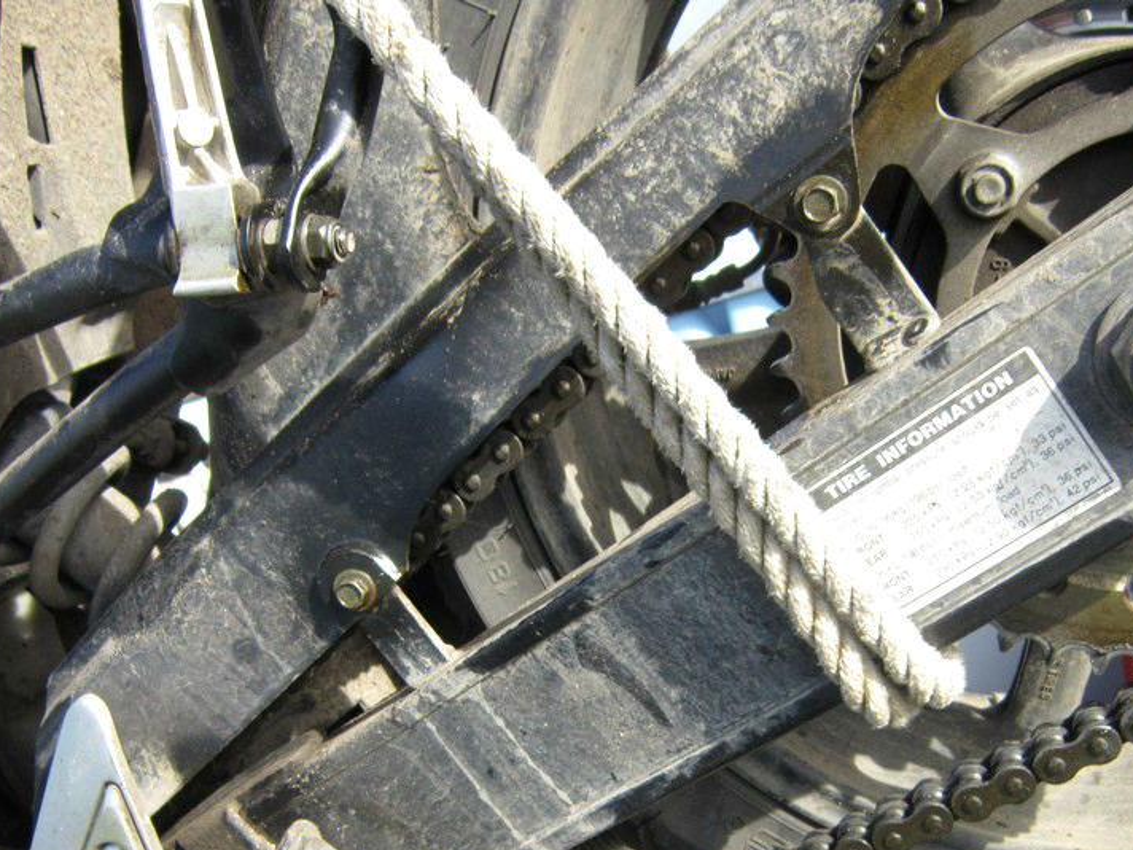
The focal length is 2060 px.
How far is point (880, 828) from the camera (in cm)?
75.8
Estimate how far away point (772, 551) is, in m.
0.671
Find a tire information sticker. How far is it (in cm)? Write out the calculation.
Position in the image: (968, 483)
Endpoints: (856, 543), (1076, 419)
Span in pixels = sqrt((1076 - 856)^2 + (543 - 419)^2) = 253 px
Physical span ≈ 8.6 cm
Depth = focal length * physical span / span in pixels = 2060 * 8.6 / 253 = 70.0 cm
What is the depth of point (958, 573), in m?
0.703
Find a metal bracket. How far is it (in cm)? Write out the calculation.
Position in the image: (871, 290)
Endpoints: (834, 236), (907, 349)
Span in pixels = sqrt((907 - 834)^2 + (349 - 236)^2) = 135 px
Physical span ≈ 4.8 cm
Depth = focal length * physical span / span in pixels = 2060 * 4.8 / 135 = 73.2 cm
